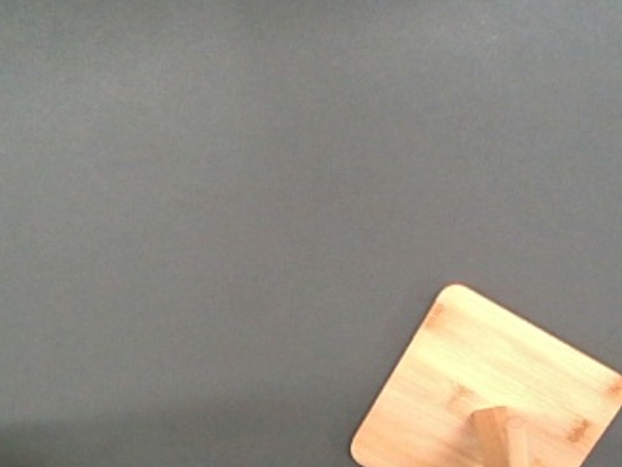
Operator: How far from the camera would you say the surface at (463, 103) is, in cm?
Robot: 53.6
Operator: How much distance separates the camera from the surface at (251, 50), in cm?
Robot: 55.2
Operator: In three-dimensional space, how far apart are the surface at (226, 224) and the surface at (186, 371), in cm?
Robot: 12.1
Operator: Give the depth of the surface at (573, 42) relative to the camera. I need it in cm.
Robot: 52.3
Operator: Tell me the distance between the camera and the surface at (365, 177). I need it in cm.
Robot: 54.9
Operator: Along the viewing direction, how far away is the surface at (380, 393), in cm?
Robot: 56.2
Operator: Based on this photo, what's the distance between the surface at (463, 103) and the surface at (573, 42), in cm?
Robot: 8.5
